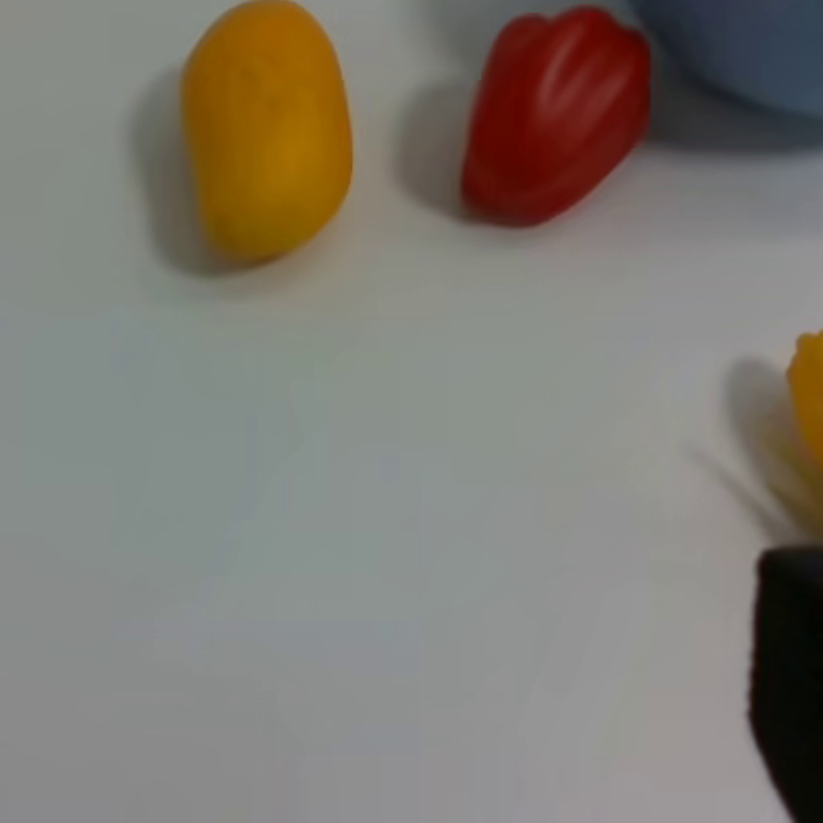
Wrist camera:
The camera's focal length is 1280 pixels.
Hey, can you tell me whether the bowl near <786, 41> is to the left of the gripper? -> nope
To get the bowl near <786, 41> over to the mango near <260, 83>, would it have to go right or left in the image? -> left
